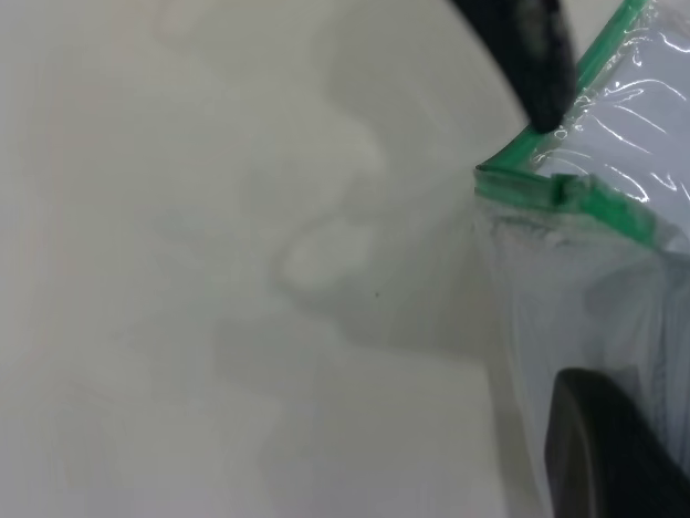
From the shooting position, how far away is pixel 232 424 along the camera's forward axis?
0.308 metres

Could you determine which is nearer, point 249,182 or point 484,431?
point 484,431

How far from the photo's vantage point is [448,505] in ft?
0.882

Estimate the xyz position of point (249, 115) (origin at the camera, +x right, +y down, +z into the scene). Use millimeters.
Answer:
(-53, -80, 381)

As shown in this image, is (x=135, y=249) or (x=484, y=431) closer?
(x=484, y=431)

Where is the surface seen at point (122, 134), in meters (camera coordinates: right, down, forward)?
(-0.129, -0.072, 0.398)

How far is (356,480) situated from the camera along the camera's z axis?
11.17 inches

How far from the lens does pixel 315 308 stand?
1.057 feet

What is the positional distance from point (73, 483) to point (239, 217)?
148 millimetres

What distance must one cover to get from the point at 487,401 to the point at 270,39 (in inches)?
9.61

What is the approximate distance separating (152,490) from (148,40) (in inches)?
10.60

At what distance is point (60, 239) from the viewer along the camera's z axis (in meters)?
0.376

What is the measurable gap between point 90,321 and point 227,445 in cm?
10.4

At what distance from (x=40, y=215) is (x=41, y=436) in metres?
0.126

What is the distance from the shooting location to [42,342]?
35.1 cm

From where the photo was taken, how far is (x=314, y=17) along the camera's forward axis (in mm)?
399

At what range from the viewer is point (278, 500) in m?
0.288

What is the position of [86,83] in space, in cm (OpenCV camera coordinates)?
(-15.8, -10.7, 42.1)

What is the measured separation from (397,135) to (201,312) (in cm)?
13.4

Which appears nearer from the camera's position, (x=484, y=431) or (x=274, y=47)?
(x=484, y=431)

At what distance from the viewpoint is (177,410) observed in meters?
0.318
